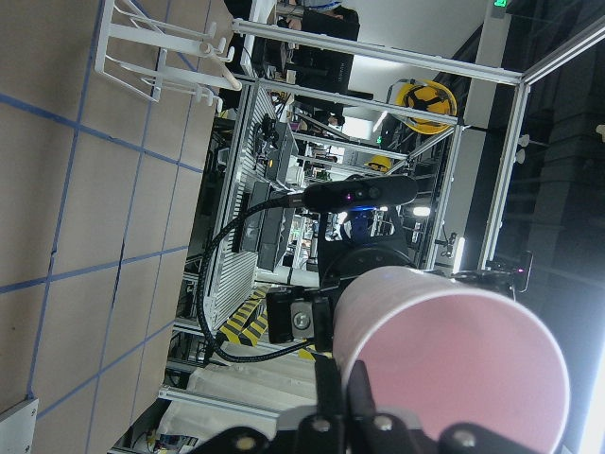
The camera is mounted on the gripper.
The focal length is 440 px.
<question>Estimate the camera's range to point (206,138). No need to be exact. Don't use digits.</question>
<answer>One hundred thirty-three centimetres.</answer>
<question>Okay, how far behind point (16,433) does point (190,211) sit? No need to be exact. Don't use digits.</question>
<answer>Sixty-six centimetres.</answer>
<question>From where this photo was taken, how far away is point (148,357)? No need to be exact. Don't use digits.</question>
<answer>One hundred twenty-four centimetres.</answer>
<question>whats closer to the camera point (363,355) or point (57,308)</question>
<answer>Point (363,355).</answer>
